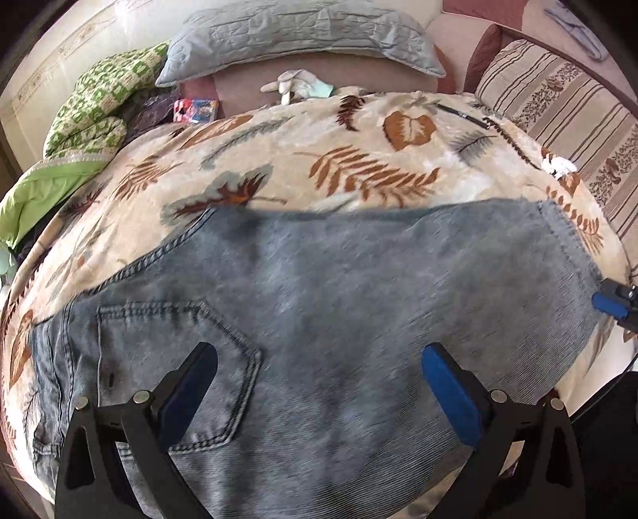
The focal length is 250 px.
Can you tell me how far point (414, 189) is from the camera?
0.248 metres

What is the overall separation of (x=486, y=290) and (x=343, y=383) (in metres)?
0.126

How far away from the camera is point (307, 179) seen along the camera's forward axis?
0.266 m

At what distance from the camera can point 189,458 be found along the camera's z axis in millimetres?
96

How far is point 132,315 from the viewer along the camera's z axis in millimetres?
143

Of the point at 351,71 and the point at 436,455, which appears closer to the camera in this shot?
the point at 436,455

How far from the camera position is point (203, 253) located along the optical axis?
7.31 inches

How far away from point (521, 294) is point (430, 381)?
13.5 centimetres

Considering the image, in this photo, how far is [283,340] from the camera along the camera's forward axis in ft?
0.486

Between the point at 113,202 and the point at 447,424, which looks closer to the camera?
the point at 447,424

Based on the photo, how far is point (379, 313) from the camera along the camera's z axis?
153mm

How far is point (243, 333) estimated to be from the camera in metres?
0.152

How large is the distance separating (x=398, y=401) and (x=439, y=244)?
0.416 feet

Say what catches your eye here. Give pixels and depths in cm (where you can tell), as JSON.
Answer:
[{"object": "grey quilted pillow", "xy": [299, 36]}, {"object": "dark pen", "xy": [462, 116], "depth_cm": 39.1}, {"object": "striped pillow", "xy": [558, 100]}, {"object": "green patterned quilt", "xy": [95, 104]}]

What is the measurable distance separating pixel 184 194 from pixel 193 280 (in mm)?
165

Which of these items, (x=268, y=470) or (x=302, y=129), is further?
(x=302, y=129)

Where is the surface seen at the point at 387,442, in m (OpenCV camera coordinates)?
(0.037, 0.089, 0.103)

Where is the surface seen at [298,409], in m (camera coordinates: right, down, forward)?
(-0.011, 0.075, 0.122)
